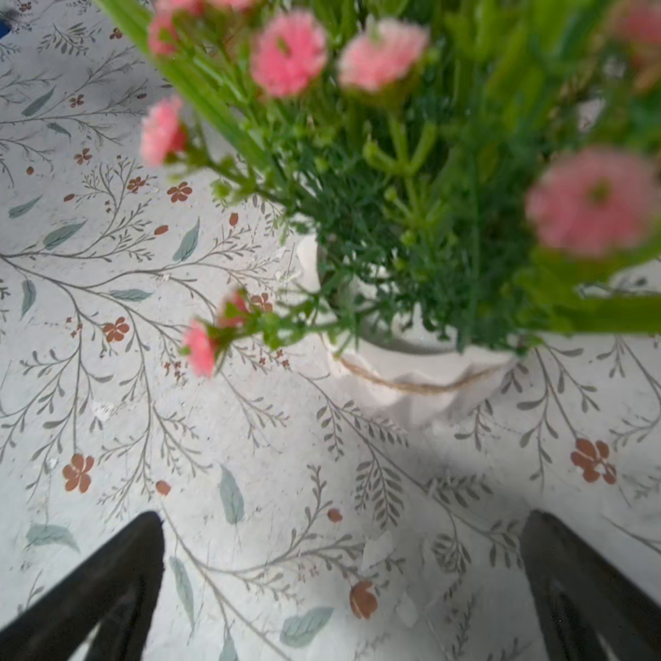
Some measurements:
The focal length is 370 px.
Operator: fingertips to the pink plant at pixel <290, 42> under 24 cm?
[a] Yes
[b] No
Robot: [a]
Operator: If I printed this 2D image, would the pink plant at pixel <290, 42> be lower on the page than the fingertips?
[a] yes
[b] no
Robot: [b]
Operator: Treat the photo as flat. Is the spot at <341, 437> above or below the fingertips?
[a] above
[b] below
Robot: [a]
